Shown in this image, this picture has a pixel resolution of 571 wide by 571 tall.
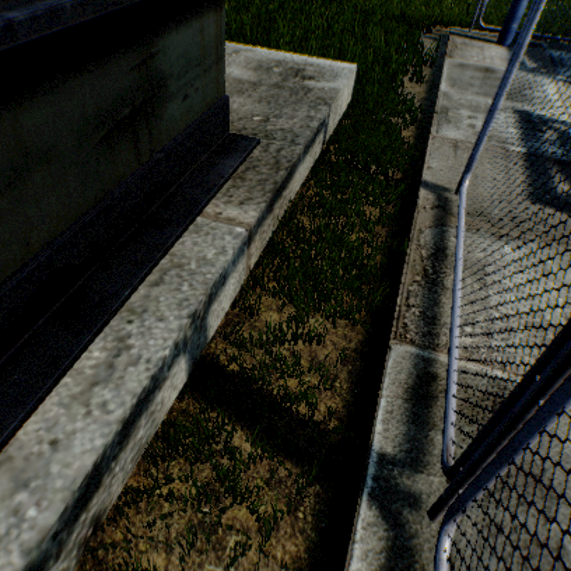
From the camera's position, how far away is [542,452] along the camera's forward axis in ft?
9.39

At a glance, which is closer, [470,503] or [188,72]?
[470,503]

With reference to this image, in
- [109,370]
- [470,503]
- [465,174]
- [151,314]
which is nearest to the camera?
[470,503]

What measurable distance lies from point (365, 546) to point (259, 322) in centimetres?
186

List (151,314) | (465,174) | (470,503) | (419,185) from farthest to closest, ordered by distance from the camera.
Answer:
(419,185), (465,174), (151,314), (470,503)

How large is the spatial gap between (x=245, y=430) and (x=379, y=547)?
107 cm

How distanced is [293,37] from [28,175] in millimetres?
7701

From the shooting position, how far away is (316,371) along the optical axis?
10.9 feet

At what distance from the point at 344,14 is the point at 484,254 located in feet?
30.1

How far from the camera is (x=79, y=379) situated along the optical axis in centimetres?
231

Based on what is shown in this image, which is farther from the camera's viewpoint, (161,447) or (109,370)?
(161,447)

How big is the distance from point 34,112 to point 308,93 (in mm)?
4199

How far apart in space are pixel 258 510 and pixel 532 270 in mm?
3352

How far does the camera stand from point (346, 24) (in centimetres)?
1010

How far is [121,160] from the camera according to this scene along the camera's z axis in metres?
3.00

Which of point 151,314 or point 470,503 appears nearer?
point 470,503

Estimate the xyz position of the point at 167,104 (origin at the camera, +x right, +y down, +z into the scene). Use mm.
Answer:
(-899, -1350, 3402)

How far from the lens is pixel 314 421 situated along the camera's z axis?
2.87 meters

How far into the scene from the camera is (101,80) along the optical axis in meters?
2.61

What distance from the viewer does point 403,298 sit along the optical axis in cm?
382

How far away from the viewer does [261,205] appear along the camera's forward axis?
3.76 meters

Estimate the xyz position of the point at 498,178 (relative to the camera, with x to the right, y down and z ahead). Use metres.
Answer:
(2.54, -1.26, 5.63)

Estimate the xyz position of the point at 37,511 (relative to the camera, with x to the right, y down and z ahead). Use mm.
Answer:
(-1064, 968, 1800)
